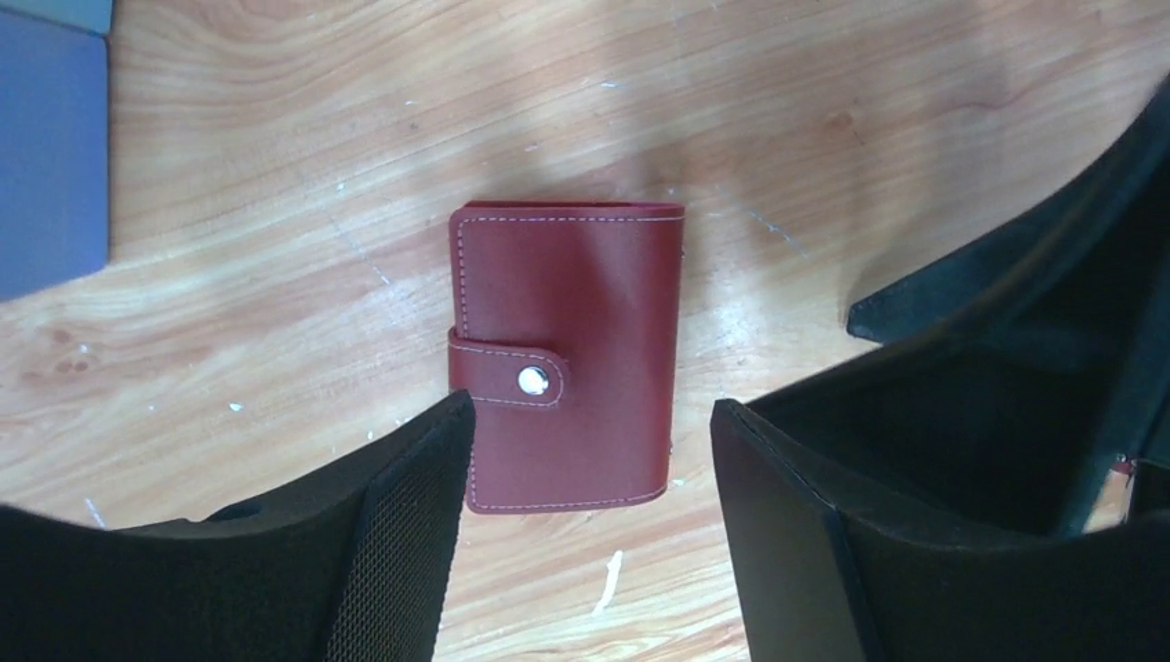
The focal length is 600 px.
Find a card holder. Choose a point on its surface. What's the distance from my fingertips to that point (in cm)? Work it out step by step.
Where the fingertips would meet: pixel (592, 411), depth ≈ 14.9 cm
Card holder: pixel (566, 268), depth ≈ 18.8 cm
Forward = object depth − fingertip depth = 18.8 − 14.9 = 3.9 cm
Right of the fingertips ≈ -0.9 cm
Down from the fingertips ≈ -4.0 cm
Straight-line distance = √(forward² + right² + down²) = √(3.9² + (-0.9)² + (-4.0)²) = 5.7 cm
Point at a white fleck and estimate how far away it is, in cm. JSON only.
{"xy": [616, 562], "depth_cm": 24.8}
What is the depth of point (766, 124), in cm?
20.4
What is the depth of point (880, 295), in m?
0.214
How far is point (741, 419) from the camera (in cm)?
12.6
